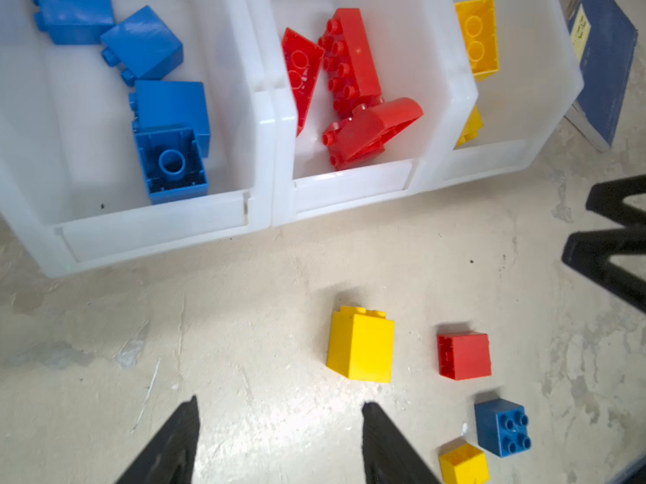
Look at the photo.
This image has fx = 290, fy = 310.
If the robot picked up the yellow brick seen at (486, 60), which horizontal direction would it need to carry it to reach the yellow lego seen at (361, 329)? left
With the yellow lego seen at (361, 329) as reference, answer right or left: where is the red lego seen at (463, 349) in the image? right
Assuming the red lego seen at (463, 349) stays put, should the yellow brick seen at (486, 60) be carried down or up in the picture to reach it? down
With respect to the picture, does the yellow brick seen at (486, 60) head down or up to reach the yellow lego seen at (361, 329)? down
